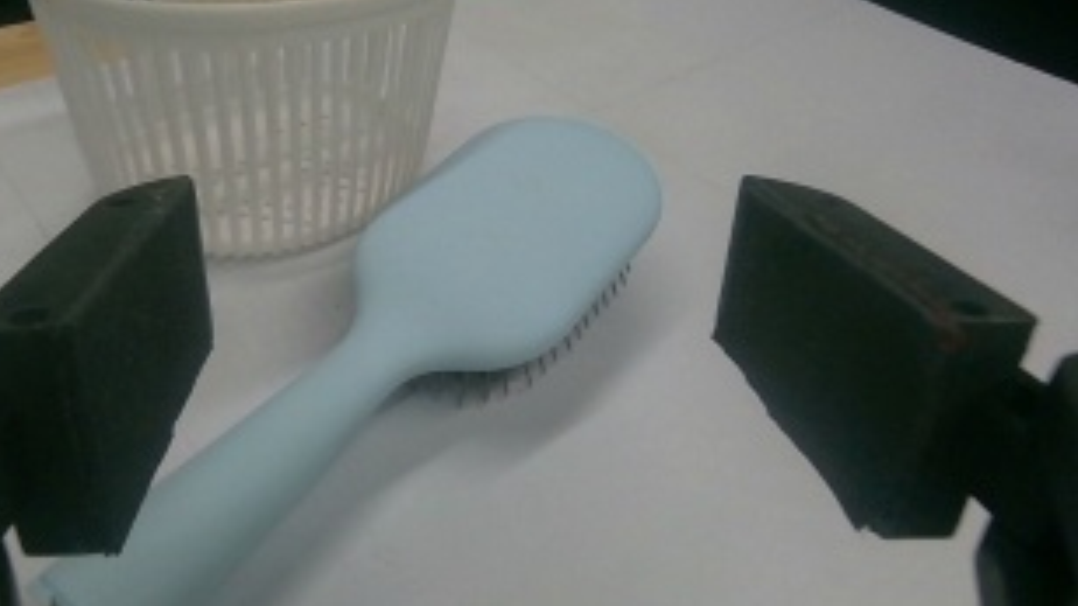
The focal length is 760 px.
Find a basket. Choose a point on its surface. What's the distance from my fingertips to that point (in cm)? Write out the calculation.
Where the fingertips would meet: pixel (460, 244), depth ≈ 10.8 cm
Basket: pixel (299, 64), depth ≈ 21.8 cm
Forward = object depth - fingertip depth = 21.8 - 10.8 = 11.0 cm
Right of the fingertips ≈ -4.2 cm
Down from the fingertips ≈ -5.6 cm
Distance = √(forward² + right² + down²) = √(11.0² + (-4.2)² + (-5.6)²) = 13.0 cm
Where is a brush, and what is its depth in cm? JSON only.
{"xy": [502, 246], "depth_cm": 22.6}
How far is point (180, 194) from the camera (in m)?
0.101
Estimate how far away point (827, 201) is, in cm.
10.0
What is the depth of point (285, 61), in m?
0.215
